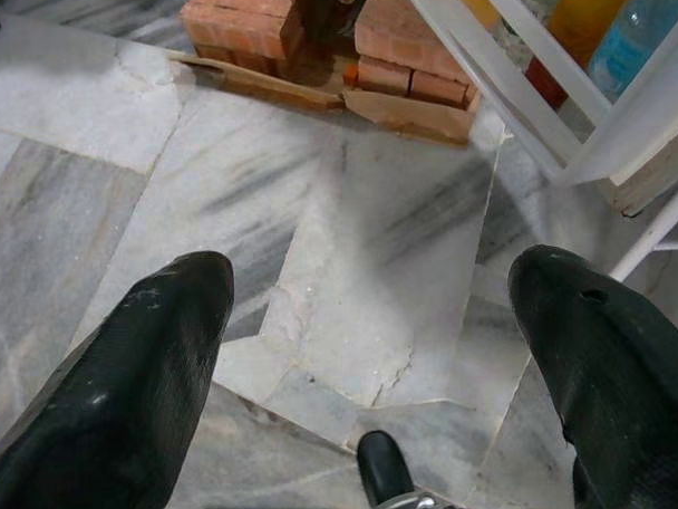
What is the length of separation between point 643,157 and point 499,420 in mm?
409

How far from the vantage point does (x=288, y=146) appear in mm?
850

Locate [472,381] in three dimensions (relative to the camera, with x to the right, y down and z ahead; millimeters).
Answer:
(200, 191, 686)

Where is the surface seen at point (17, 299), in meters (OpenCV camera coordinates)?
(-0.574, 0.080, 0.819)

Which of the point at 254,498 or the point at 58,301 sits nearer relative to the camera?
the point at 254,498

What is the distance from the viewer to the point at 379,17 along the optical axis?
0.70m

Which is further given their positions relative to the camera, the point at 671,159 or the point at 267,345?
the point at 267,345

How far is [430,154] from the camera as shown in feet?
2.68

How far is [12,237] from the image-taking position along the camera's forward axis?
861 mm

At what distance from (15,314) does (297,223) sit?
52.4cm

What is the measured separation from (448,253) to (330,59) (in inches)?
17.97

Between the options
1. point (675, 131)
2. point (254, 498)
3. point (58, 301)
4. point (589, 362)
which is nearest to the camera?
point (589, 362)

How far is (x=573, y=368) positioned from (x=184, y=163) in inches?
34.25

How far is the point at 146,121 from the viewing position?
90.3 centimetres

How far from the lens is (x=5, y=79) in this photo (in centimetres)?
97.7

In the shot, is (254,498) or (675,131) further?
(254,498)

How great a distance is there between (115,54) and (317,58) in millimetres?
437

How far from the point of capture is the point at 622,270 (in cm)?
60.1

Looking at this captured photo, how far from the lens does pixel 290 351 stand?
2.374ft

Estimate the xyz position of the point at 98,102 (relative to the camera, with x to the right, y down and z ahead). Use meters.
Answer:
(-0.491, -0.311, 0.931)

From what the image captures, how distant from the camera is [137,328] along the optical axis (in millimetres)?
65

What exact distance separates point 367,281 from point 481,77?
0.36 m

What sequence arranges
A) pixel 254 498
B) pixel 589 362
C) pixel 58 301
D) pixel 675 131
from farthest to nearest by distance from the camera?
pixel 58 301 > pixel 254 498 > pixel 675 131 > pixel 589 362
